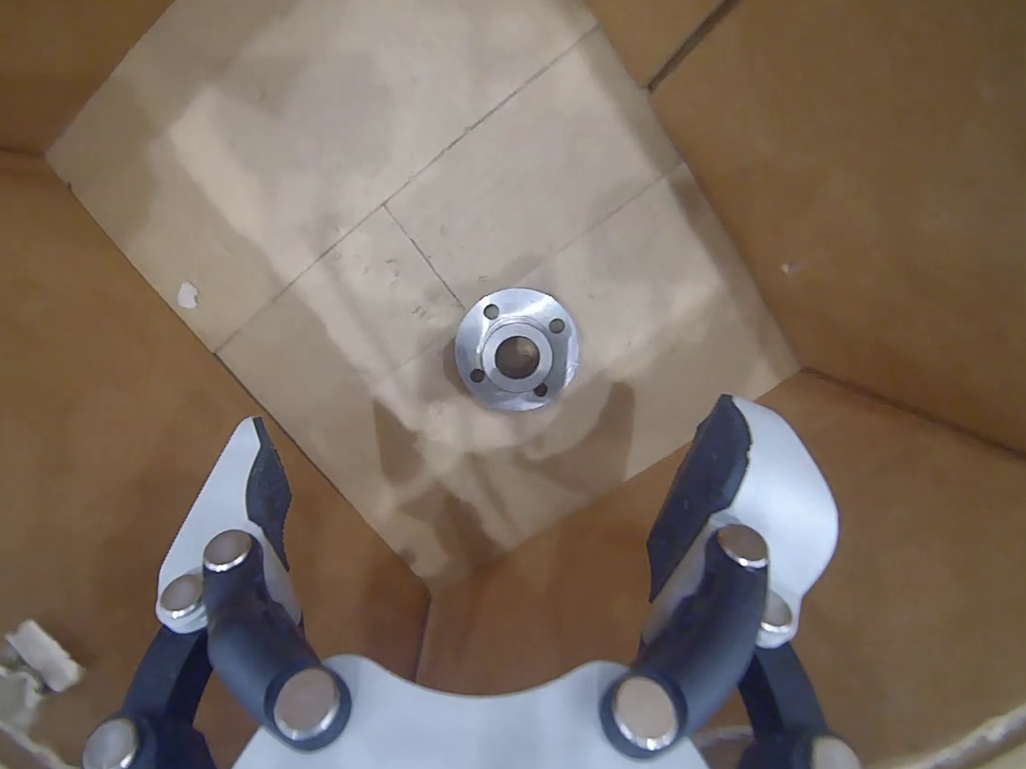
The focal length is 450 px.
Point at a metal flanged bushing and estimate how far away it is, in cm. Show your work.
Pixel: (517, 339)
Edge pixels: (455, 349), (578, 349)
Size in the image = 578 − 455 = 123 px
Actual size ≈ 5.5 cm
Depth = focal length × actual size / size in the image = 450 × 5.5 / 123 = 20.1 cm
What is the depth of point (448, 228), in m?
0.192
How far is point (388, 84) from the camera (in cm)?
17.5
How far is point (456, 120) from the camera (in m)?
0.178
